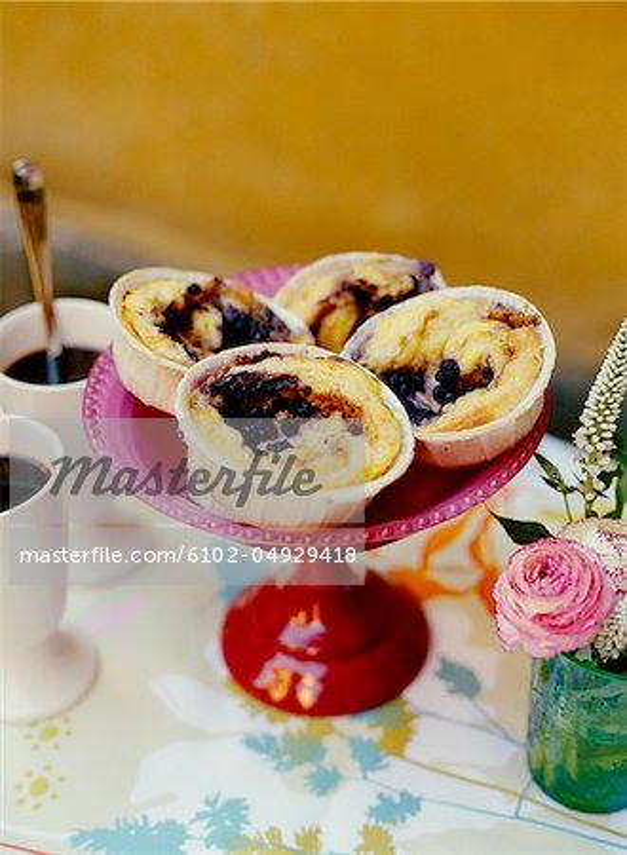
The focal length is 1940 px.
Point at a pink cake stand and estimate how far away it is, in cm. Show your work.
Location: (320, 597)
Opposite edges: (88, 380), (422, 658)
Size in pixels = sqrt((422 - 88)^2 + (658 - 380)^2) = 435 px
Actual size ≈ 20.7 cm
Distance = focal length * actual size / size in pixels = 1940 * 20.7 / 435 = 92.3 cm
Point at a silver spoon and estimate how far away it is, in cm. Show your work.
Location: (38, 255)
Opposite edges: (25, 160), (57, 382)
Size in pixels = sqrt((57 - 25)^2 + (382 - 160)^2) = 224 px
Actual size ≈ 11.1 cm
Distance = focal length * actual size / size in pixels = 1940 * 11.1 / 224 = 96.1 cm
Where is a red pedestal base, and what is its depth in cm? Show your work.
Location: (325, 645)
Opposite edges: (223, 646), (428, 643)
Size in pixels = sqrt((428 - 223)^2 + (646 - 643)^2) = 205 px
Actual size ≈ 9.8 cm
Distance = focal length * actual size / size in pixels = 1940 * 9.8 / 205 = 92.7 cm
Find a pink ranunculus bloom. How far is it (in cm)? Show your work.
Location: (551, 597)
Opposite edges: (502, 643), (597, 553)
Size in pixels = sqrt((597 - 502)^2 + (643 - 553)^2) = 131 px
Actual size ≈ 5.3 cm
Distance = focal length * actual size / size in pixels = 1940 * 5.3 / 131 = 78.5 cm
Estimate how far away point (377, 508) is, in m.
0.832
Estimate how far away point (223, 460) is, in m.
0.802
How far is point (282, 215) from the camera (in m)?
1.193
